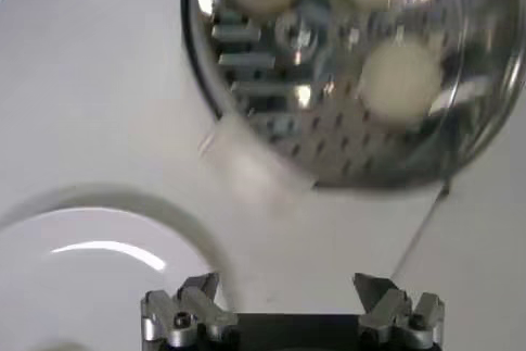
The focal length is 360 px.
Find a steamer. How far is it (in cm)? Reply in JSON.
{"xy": [355, 147], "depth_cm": 34.7}
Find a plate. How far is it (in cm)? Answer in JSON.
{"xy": [82, 277], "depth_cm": 41.1}
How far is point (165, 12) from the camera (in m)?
0.425
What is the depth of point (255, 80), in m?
0.311
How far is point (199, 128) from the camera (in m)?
0.446
